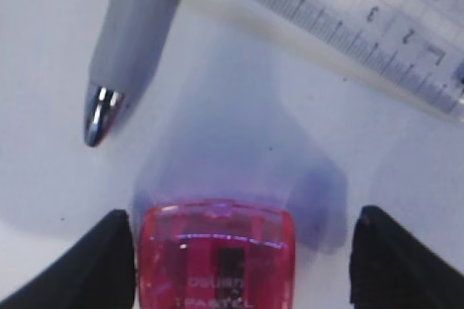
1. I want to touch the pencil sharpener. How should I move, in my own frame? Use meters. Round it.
0.01 to the left, 0.00 down, 0.01 back
